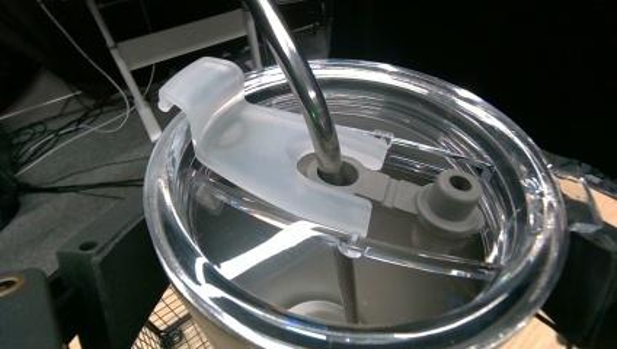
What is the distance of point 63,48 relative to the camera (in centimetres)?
159.2

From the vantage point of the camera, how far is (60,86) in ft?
5.920

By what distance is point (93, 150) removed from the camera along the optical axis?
1.600m

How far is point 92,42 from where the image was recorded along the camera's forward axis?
1578 mm

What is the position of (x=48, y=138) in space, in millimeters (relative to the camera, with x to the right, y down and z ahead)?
(-1401, -194, 1688)

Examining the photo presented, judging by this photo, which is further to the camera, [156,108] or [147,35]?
[156,108]

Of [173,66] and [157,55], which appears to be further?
[173,66]

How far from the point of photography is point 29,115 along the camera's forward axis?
5.827 feet

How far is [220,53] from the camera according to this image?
6.814 ft

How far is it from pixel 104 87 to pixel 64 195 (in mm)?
735

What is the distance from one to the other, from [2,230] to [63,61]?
90.9 centimetres

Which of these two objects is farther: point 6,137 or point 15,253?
point 6,137

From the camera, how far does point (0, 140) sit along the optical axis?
1543 mm

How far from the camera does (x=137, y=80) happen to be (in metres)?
1.851

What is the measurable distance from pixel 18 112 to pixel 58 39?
1.732ft

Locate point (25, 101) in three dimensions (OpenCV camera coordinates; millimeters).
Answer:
(-1572, -410, 1740)

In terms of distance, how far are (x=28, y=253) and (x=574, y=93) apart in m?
1.733
